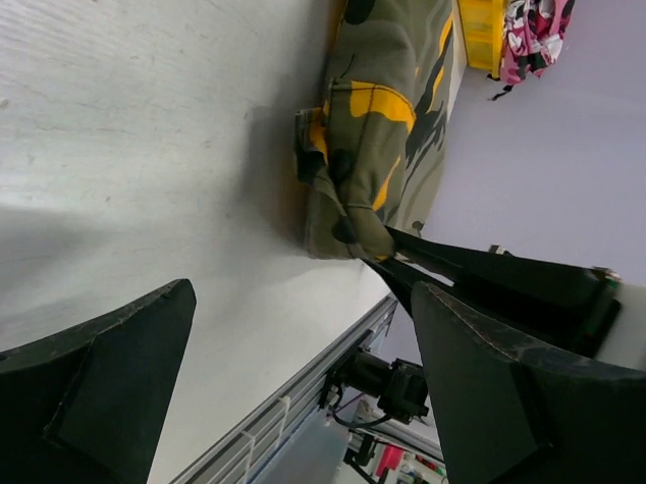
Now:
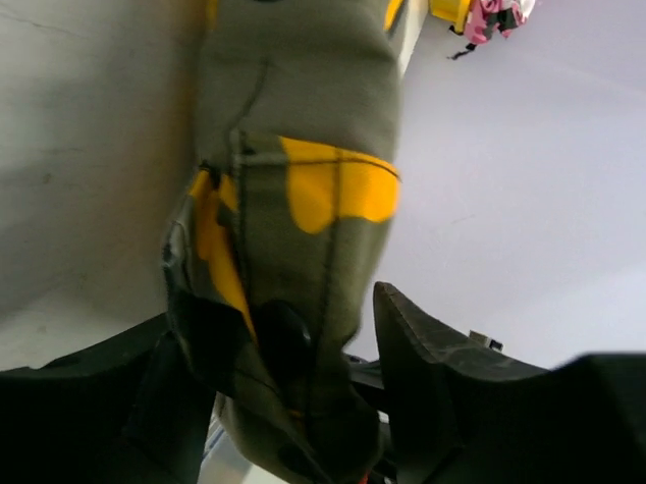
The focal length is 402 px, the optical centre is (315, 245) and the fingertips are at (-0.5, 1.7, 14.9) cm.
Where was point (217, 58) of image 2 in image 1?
[335, 57]
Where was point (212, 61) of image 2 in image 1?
[333, 59]
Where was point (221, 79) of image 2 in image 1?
[335, 66]
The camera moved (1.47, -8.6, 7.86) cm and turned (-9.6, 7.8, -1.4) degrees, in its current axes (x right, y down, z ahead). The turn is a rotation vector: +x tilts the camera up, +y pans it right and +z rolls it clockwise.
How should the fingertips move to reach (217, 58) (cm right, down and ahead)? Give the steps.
In image 1: (335, 57)
Lens distortion: small
With the camera's turn undone = (335, 57) rotated by (9.6, -7.8, 1.4) degrees = (285, -34)
Shift in y = -34 - 58 = -92 px
Pixels from centre = -34 - 245 = -279 px
Depth = (focal length · move down - pixels from centre · move ahead) / shift = (402 · (-8.6) - (-279) · 7.86) / (-92) = (-3457.2 - (-2192.94)) / (-92) = -1264.26 / (-92) = 13.7 cm
Right of the camera = (x - centre x) · depth / focal length = (217 - 315) · 13.7 / 402 = -3.3 cm
Down from the camera = (y - centre y) · depth / focal length = (58 - 245) · 13.7 / 402 = -6.4 cm
From the fingertips = (right, down, depth) - fingertips = (-3.3, -6.4, 13.7) - (-0.5, 1.7, 14.9) = (-2.8, -8.1, -1.2) cm
If I closed now, would that point be between the fingertips? no
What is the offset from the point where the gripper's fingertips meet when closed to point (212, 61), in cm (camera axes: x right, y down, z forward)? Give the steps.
In image 1: (333, 59)
Lens distortion: small
With the camera's turn undone = (333, 59) rotated by (9.6, -7.8, 1.4) degrees = (283, -31)
Shift in y = -31 - 61 = -92 px
Pixels from centre = -31 - 245 = -276 px
Depth = (focal length · move down - pixels from centre · move ahead) / shift = (402 · (-8.6) - (-276) · 7.86) / (-92) = (-3457.2 - (-2169.36)) / (-92) = -1287.84 / (-92) = 14.0 cm
Right of the camera = (x - centre x) · depth / focal length = (212 - 315) · 14.0 / 402 = -3.6 cm
Down from the camera = (y - centre y) · depth / focal length = (61 - 245) · 14.0 / 402 = -6.4 cm
From the fingertips = (right, down, depth) - fingertips = (-3.6, -6.4, 14.0) - (-0.5, 1.7, 14.9) = (-3.1, -8.1, -0.9) cm
If I closed now, would that point be between the fingertips? no
